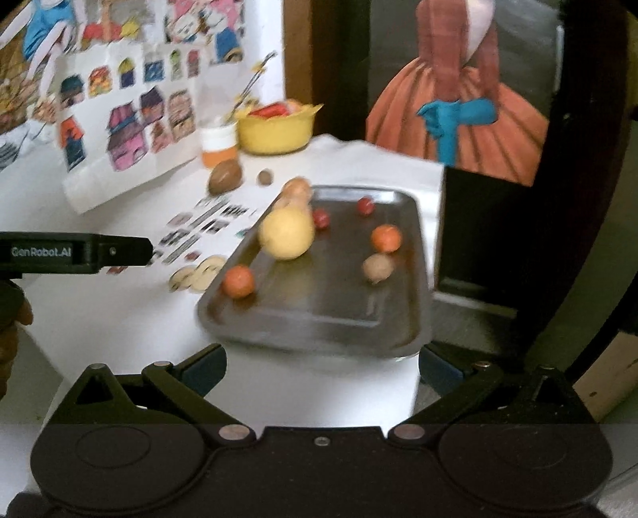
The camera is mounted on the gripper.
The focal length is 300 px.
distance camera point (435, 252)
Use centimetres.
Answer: Somewhere near 34.6 cm.
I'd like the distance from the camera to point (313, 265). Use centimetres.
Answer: Point (313, 265) sits about 32.2 cm away.
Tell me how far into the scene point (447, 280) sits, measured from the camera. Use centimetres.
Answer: Approximately 115.6 cm.
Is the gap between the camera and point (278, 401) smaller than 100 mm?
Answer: no
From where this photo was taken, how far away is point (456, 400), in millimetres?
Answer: 67 mm or so.
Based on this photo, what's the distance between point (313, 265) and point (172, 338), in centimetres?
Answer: My estimate is 16.4 cm.
